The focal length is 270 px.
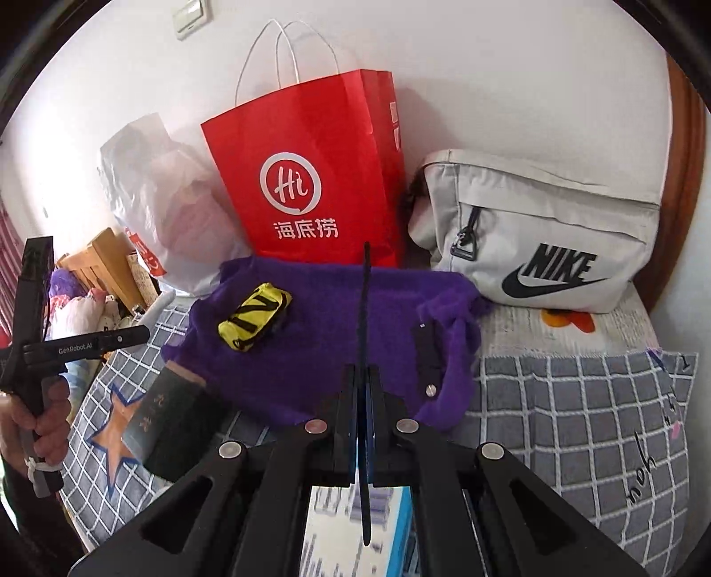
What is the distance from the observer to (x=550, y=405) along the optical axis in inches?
8.36

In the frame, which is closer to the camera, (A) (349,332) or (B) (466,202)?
(B) (466,202)

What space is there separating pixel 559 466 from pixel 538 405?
2.69 inches

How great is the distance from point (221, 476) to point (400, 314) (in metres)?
0.29

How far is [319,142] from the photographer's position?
0.26 m

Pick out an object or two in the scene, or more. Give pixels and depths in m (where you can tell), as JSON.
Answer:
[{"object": "grey Nike bag", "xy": [542, 240], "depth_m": 0.242}, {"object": "thin black watch strap", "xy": [365, 311]}, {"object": "purple garment", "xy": [338, 337], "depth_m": 0.321}, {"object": "blue tissue pack", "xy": [356, 524], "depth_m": 0.133}, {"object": "pouch", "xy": [256, 318], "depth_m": 0.334}]

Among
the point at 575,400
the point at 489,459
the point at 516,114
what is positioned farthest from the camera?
the point at 516,114

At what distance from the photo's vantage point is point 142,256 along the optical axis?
348 millimetres

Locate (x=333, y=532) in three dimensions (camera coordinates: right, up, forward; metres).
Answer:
(-0.018, -0.149, 0.130)

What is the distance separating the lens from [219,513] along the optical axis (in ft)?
0.14

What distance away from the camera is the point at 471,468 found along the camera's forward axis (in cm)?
6.3

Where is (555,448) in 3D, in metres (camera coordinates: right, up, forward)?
(0.181, -0.137, 0.180)

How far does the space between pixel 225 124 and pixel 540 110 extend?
41.7 centimetres

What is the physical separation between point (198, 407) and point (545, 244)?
1.317ft

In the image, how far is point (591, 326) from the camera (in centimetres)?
26.0

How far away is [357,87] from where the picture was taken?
0.21 m

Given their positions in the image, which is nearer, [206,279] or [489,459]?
[489,459]

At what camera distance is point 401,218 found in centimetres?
34.6
